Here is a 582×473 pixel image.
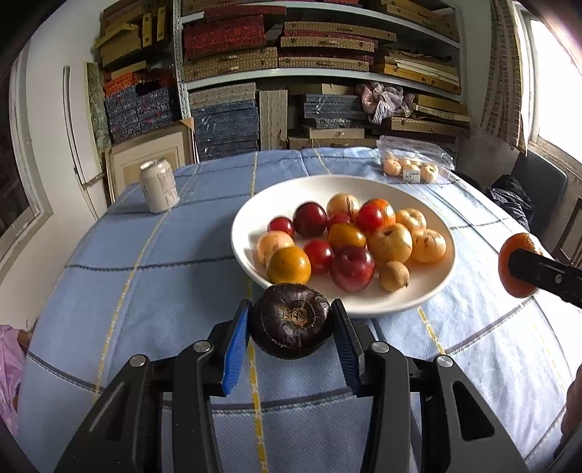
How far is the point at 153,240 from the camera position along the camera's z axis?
0.285 m

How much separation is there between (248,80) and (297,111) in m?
0.369

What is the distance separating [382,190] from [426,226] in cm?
9.4

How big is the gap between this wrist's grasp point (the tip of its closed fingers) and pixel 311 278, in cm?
8.2

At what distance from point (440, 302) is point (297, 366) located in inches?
6.09

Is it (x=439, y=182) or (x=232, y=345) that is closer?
(x=232, y=345)

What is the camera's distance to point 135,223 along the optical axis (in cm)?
32.4

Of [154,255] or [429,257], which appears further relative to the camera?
[154,255]

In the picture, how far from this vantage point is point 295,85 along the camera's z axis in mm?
1098

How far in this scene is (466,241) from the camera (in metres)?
0.258

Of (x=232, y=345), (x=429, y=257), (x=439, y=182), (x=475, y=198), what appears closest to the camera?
(x=232, y=345)

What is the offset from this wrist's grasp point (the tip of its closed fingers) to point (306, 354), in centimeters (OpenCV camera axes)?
(0.7, 1.8, -2.9)

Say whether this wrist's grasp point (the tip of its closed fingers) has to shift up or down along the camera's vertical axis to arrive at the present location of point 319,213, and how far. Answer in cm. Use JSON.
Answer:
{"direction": "up", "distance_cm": 7.3}

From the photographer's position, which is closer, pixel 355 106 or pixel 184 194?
pixel 184 194

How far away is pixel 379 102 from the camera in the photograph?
1012mm

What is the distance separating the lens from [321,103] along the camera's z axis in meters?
1.095

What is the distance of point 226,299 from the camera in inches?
8.11

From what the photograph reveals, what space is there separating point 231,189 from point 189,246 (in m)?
0.169

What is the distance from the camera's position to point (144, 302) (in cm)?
19.9

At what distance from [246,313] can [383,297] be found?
13.2 cm

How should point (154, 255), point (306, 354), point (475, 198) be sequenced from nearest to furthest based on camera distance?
point (306, 354) → point (154, 255) → point (475, 198)

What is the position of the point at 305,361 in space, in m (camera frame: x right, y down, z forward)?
(0.010, 0.087, 0.156)

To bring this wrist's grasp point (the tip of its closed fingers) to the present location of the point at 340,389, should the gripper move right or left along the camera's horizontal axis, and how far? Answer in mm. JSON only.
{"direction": "right", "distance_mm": 35}

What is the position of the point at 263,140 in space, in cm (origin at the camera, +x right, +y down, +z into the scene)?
(-17.1, -63.9, 122.8)

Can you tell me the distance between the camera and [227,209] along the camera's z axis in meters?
0.341

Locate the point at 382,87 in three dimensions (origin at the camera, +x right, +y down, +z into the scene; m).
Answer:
(0.564, -1.001, 1.047)

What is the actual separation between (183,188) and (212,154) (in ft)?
3.106
